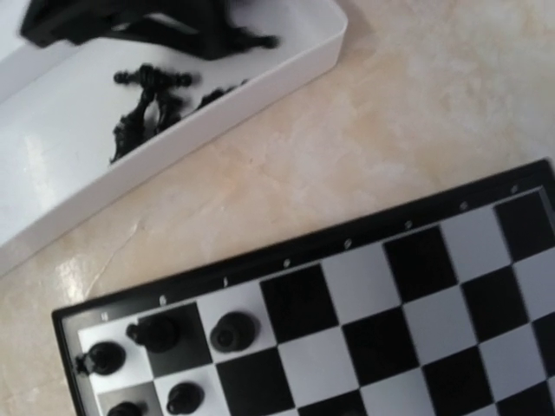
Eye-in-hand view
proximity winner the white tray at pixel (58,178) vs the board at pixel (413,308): board
